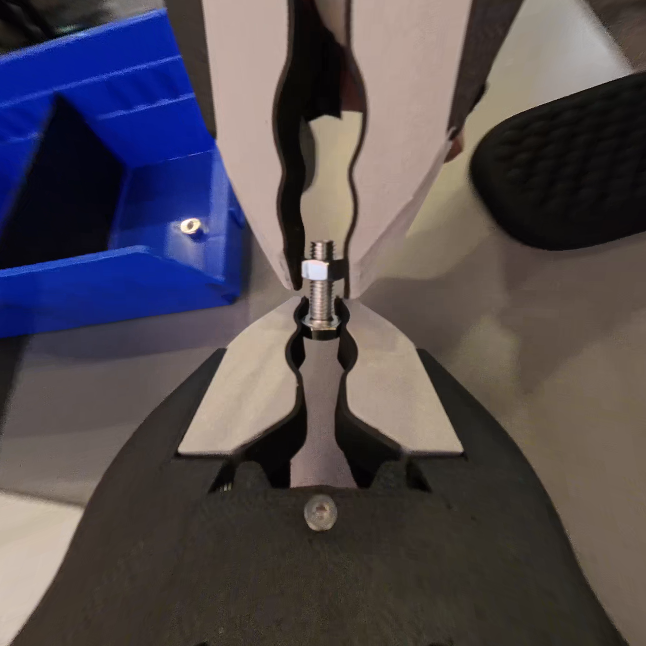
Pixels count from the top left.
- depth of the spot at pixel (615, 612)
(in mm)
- Depth: 138mm.
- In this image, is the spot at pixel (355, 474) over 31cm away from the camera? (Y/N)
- N
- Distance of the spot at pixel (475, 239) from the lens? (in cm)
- 21.4cm.
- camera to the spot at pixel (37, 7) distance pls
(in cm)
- I'd say 225.4cm.
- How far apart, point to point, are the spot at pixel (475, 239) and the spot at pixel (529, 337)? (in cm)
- My estimate is 8.4cm.
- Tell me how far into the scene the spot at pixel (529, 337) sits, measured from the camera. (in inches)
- Approximately 7.3in.
